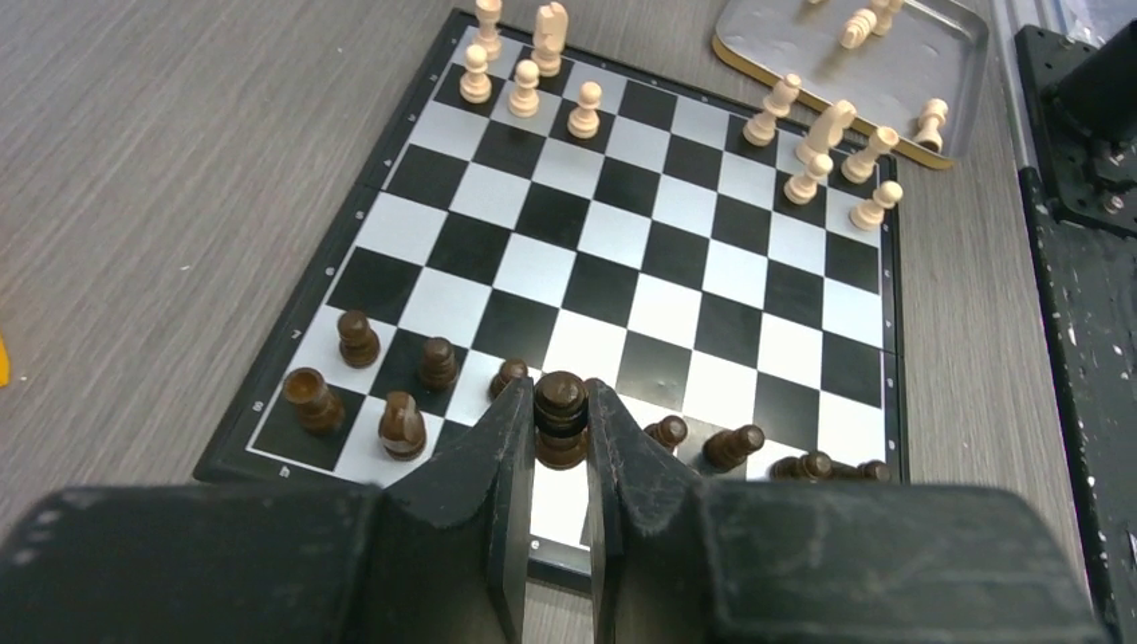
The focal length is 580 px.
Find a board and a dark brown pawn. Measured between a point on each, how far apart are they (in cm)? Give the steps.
Board: pixel (613, 258), depth ≈ 27.8 cm
Dark brown pawn: pixel (318, 405), depth ≈ 20.1 cm
Difference across the image ≈ 12.4 cm
Depth difference = 27.8 - 20.1 = 7.7 cm
Distance = √(difference across the image² + depth difference²) = √(12.4² + 7.7²) = 14.6 cm
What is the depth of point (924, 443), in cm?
28.5
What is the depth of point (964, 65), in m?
0.439
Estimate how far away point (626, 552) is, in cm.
4.6
